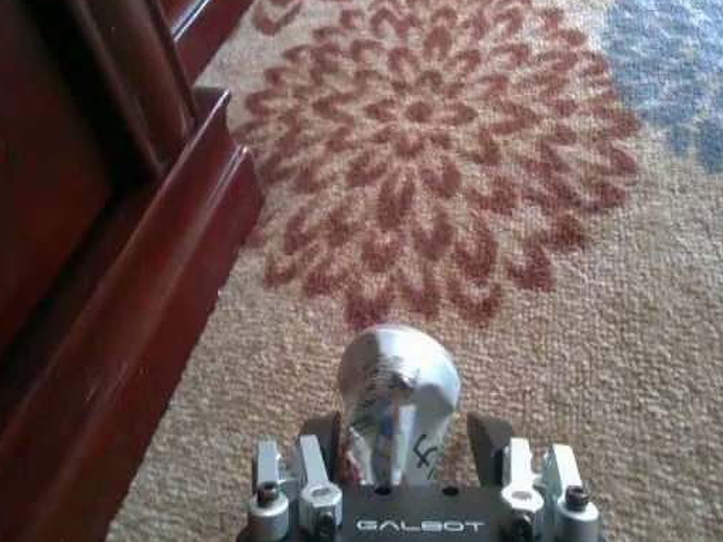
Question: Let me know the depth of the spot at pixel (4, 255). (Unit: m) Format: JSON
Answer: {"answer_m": 0.198}

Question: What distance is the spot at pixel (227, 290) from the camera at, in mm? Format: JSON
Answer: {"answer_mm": 294}

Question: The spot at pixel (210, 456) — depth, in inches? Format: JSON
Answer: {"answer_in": 9.3}

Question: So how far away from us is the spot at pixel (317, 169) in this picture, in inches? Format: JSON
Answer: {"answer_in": 13.2}

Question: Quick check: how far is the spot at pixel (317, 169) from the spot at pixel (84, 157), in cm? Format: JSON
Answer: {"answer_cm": 15.0}

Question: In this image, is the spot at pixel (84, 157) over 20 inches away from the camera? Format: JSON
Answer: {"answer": false}

